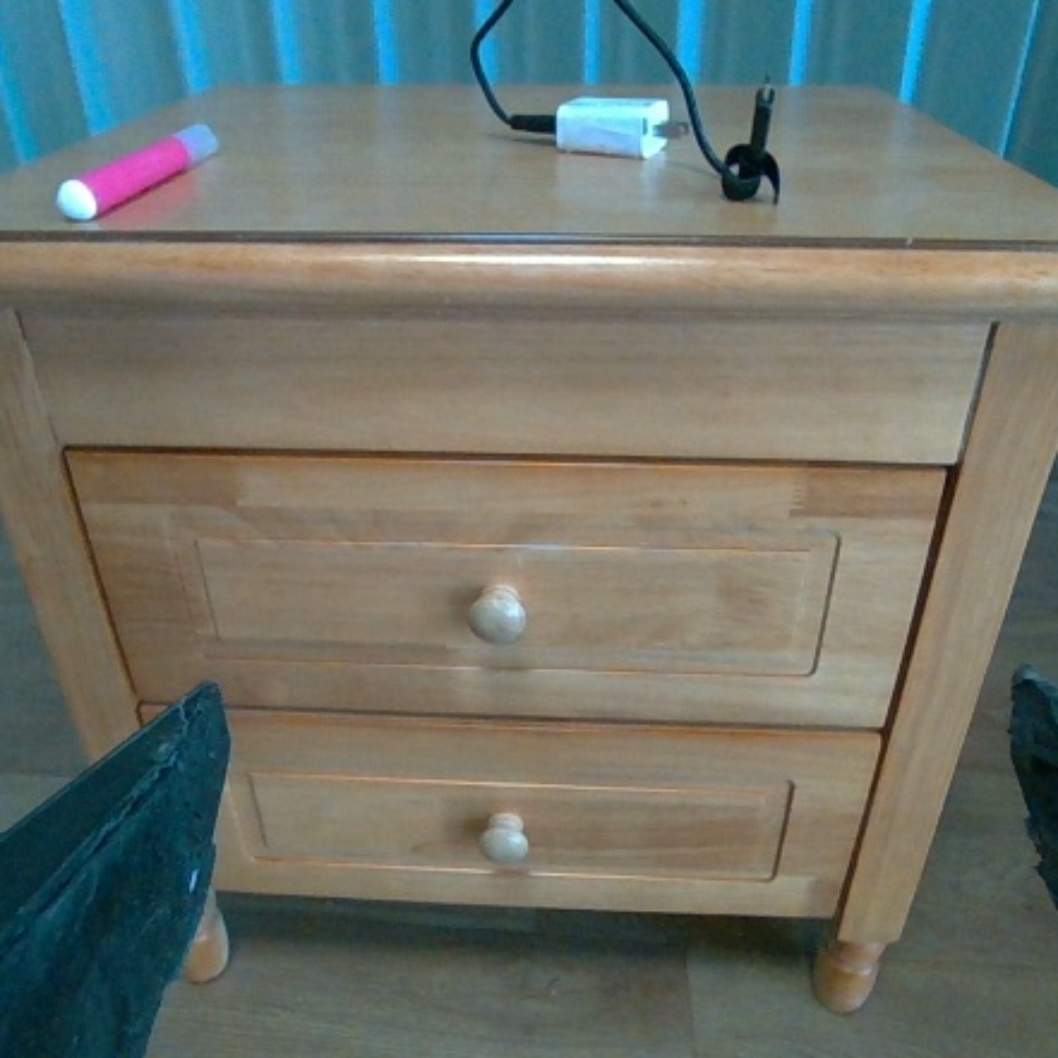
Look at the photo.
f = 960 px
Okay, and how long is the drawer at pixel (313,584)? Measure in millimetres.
366 millimeters.
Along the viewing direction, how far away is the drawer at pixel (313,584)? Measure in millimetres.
431 millimeters.
